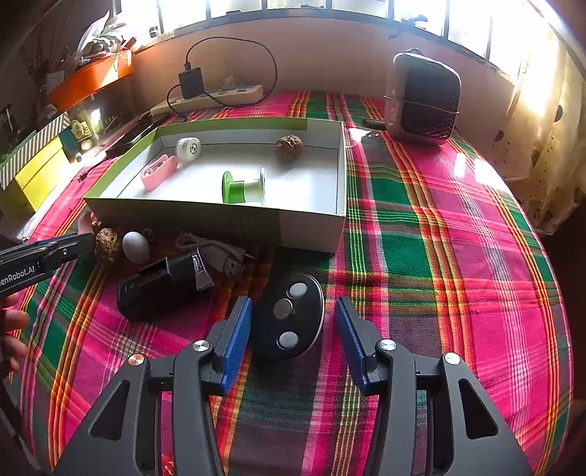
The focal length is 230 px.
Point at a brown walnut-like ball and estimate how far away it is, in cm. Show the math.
Location: (289, 147)
Endpoints: (276, 156), (302, 140)
Span in pixels = √((302 - 276)² + (156 - 140)²) = 31 px
Actual span ≈ 2.9 cm
Depth = focal length × actual span / span in pixels = 230 × 2.9 / 31 = 21.5 cm
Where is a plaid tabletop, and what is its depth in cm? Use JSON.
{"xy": [440, 256], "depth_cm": 14.6}
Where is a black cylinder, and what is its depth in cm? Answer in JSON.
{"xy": [161, 287], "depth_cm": 11.2}
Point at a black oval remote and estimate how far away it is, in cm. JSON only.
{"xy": [289, 317], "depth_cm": 10.4}
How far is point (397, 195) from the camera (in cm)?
19.0
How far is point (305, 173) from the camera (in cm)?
20.4
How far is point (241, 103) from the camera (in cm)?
36.2
